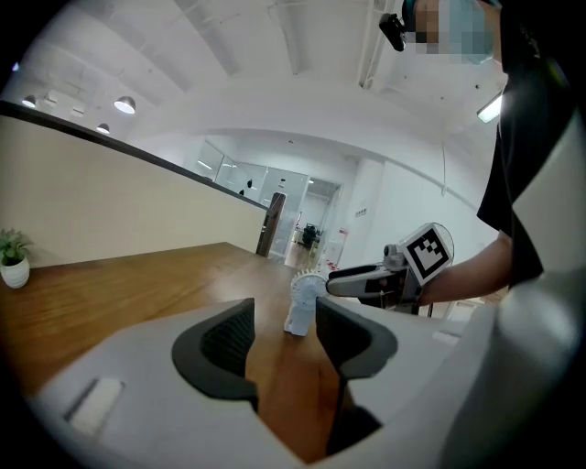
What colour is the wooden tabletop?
Brown

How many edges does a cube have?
Twelve

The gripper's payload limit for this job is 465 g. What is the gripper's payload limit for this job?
465 g

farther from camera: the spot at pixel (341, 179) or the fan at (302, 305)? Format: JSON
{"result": "spot at pixel (341, 179)"}

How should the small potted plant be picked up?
By its pot, keeping it upright

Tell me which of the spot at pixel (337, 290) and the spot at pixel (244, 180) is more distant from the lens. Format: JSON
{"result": "spot at pixel (244, 180)"}

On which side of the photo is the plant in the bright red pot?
Left, but its pot is white

